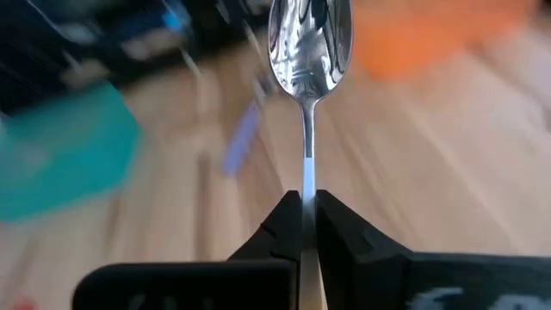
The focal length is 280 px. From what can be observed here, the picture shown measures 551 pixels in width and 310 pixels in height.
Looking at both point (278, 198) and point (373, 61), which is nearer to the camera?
point (278, 198)

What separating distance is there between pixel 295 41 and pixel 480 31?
31.9 cm

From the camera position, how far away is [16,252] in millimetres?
324

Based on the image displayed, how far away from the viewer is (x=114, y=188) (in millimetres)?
344

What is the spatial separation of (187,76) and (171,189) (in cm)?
25.3

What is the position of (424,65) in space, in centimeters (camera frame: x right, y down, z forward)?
(16.0, -10.0, 31.1)

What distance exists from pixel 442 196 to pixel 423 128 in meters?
0.074

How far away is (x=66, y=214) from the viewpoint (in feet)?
1.117

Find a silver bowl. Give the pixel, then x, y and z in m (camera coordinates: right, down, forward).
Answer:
(310, 43), at (0.012, -0.045, 0.113)

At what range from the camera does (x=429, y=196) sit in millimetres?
217

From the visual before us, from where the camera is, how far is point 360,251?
61mm

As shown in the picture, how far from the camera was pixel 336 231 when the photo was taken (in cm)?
7.1

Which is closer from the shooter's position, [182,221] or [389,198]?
[389,198]

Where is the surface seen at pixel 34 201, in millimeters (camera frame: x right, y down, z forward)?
(-296, 55, 331)

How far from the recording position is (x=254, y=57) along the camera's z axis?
1.494 feet

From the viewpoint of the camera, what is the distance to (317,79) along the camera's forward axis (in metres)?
0.113

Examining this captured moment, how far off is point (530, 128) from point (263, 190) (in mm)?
232
